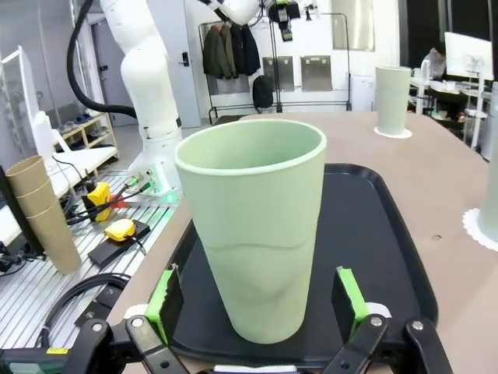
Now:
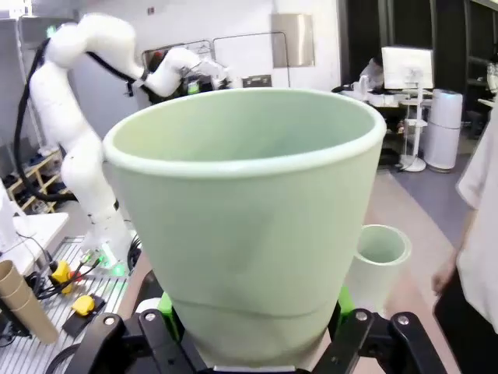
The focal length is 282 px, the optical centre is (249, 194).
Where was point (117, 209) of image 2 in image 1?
[178, 126]
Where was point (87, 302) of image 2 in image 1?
[127, 226]
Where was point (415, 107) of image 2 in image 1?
[475, 98]
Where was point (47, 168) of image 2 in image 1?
[93, 129]
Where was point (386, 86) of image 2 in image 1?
[448, 72]
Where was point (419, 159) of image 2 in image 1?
[476, 152]
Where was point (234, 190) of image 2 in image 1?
moved
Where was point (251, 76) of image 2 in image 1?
[310, 56]
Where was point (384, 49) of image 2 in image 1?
[446, 34]
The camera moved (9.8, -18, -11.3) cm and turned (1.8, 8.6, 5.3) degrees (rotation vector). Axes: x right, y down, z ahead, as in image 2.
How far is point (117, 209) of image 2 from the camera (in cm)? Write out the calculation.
In image 1: (178, 126)
Lens distortion: too large to triangulate
Depth ≈ 80.8 cm
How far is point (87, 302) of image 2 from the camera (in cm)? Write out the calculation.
In image 1: (127, 226)
Lens distortion: too large to triangulate
Depth ≈ 64.9 cm
